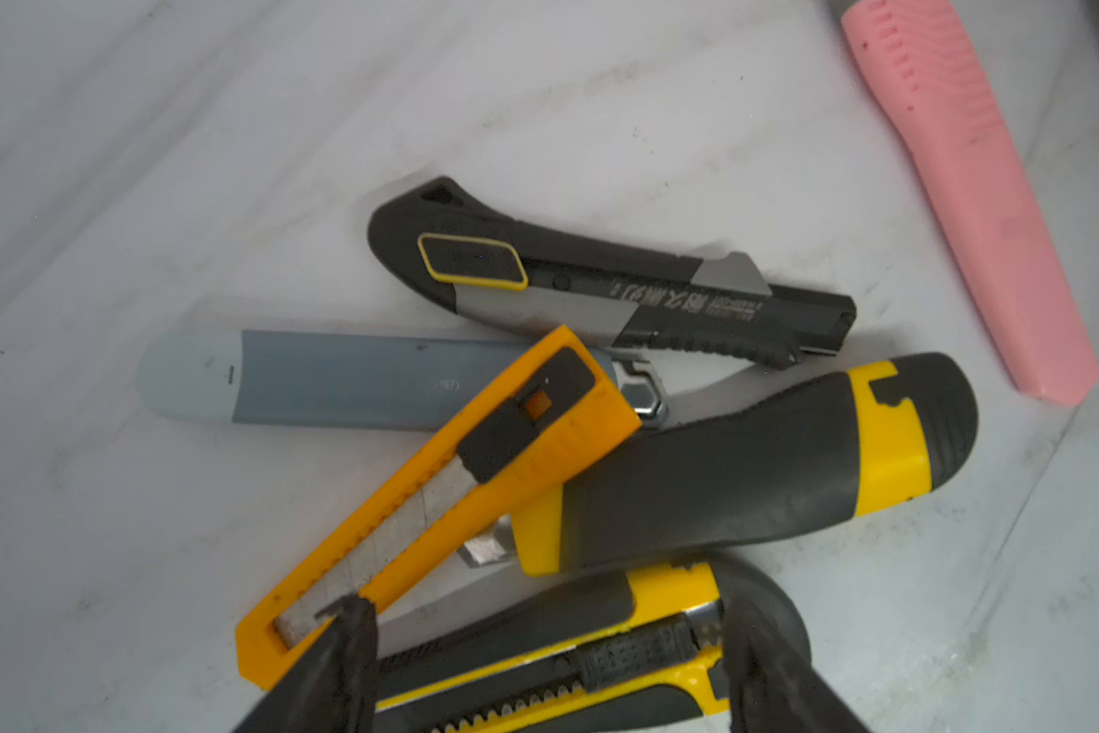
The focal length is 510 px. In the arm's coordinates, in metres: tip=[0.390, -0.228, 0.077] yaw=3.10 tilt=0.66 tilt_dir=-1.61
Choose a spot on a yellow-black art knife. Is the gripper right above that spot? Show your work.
Yellow-black art knife: at (540, 691)
Spot straight below the gripper: (553, 562)
Offset right in the picture ≈ -0.004 m
Offset up in the picture ≈ -0.033 m
Picture right, in the arm's axes = (cos(yaw), sin(yaw)) = (cos(3.10), sin(3.10)) = (-0.999, 0.042)
Picture up, in the arm's axes = (-sin(yaw), cos(yaw)) = (-0.042, -0.999)
Move = offset right × picture right + offset up × picture up = -0.004 × (-0.999, 0.042) + (-0.033) × (-0.042, -0.999) = (0.005, 0.033) m
Target = tip + move = (0.390, -0.228) + (0.005, 0.033) = (0.395, -0.195) m
Length of the move = √(0.005² + 0.033²) = 0.033 m
Lined up (within 0.02 m)? 0.033 ≥ 0.02, so no
